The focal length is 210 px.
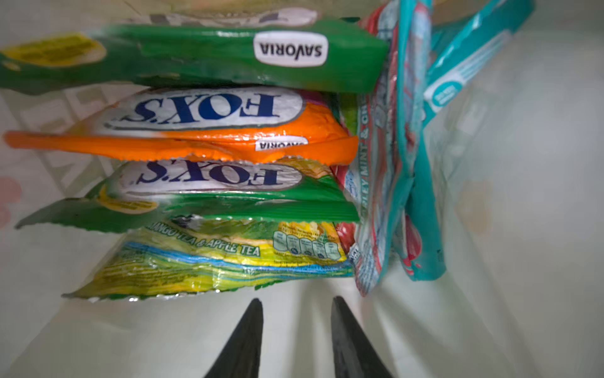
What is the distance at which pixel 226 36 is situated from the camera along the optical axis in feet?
0.248

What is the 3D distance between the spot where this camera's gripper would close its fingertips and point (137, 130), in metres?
0.105

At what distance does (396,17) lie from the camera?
2.67 inches

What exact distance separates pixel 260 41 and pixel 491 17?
7.3 cm

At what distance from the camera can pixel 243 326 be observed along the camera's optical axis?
0.246 feet

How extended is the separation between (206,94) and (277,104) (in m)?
0.034

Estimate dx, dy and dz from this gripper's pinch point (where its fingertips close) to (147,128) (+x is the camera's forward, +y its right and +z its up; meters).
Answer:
(0.001, -0.069, 0.076)

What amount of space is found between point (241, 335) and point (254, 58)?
0.093m

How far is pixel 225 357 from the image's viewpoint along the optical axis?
2.48 inches

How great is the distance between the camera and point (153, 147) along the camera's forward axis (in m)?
0.092

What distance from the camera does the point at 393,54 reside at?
7.3 centimetres

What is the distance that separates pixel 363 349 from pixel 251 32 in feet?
0.346

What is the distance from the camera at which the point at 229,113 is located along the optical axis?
9.9 cm

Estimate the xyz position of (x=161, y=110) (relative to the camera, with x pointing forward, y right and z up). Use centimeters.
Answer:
(10.0, -6.4, 3.4)

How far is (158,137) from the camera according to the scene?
9.5 cm

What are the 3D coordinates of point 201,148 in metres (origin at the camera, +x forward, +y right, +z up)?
(0.095, -0.043, 0.017)

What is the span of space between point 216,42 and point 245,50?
10mm

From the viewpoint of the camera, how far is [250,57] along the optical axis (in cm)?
8.1

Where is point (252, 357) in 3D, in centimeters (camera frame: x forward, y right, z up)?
(7.5, -1.6, -5.6)

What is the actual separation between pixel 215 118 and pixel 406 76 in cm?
8.0
